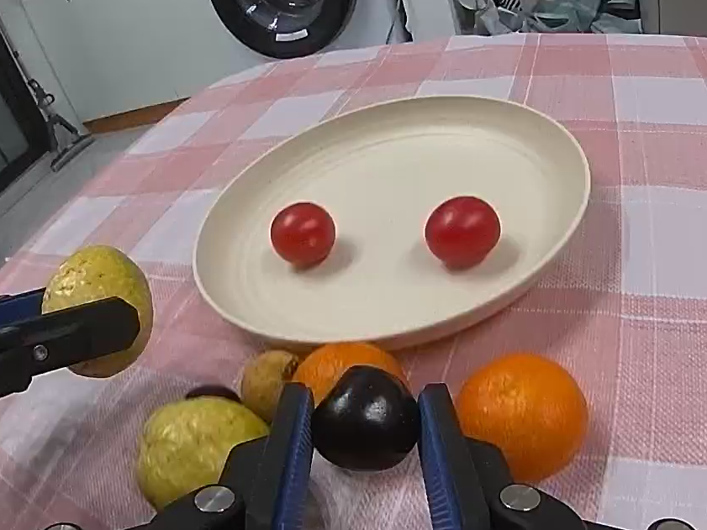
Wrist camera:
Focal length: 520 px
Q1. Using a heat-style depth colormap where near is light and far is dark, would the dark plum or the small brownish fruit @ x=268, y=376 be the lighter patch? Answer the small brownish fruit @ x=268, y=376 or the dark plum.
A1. the dark plum

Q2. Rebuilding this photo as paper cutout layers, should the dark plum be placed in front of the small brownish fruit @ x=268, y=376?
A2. yes

